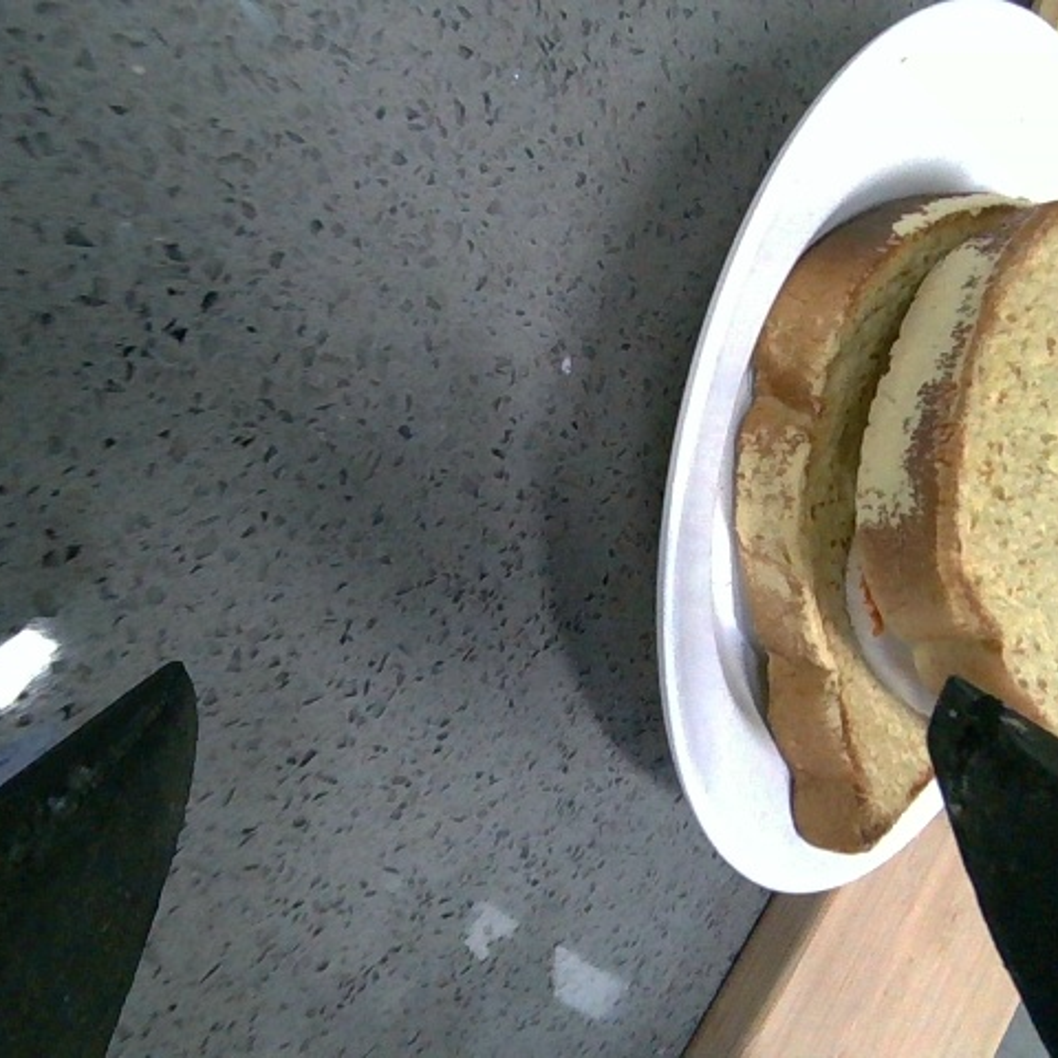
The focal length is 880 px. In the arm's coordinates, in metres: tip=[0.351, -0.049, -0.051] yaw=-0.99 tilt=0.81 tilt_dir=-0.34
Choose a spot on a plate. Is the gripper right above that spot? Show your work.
Plate: pixel (966, 98)
Where the gripper would land: (322, 632)
Offset right in the picture ≈ 0.123 m
Offset up in the picture ≈ 0.107 m
Picture right, in the arm's axes = (cos(yaw), sin(yaw)) = (cos(-0.99), sin(-0.99)) = (0.549, -0.836)
Picture up, in the arm's axes = (-sin(yaw), cos(yaw)) = (0.836, 0.549)
Move = offset right × picture right + offset up × picture up = 0.123 × (0.549, -0.836) + 0.107 × (0.836, 0.549) = (0.157, -0.044) m
Goal = tip + move = (0.351, -0.049) + (0.157, -0.044) = (0.508, -0.093) m
Length of the move = √(0.157² + (-0.044)²) = 0.163 m
Lined up (within 0.02 m)? 0.163 ≥ 0.02, so no
